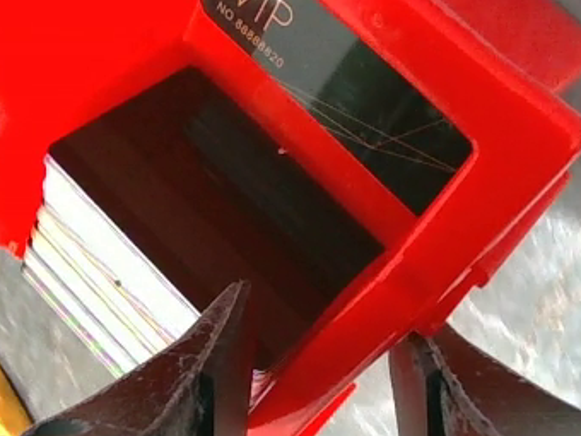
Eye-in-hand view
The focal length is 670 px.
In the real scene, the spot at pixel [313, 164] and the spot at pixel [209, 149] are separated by three centimetres, point to point.
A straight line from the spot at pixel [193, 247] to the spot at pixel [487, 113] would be ten centimetres long.
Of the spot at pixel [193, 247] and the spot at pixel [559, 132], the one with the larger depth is the spot at pixel [193, 247].
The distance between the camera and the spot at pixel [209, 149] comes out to nineteen centimetres.
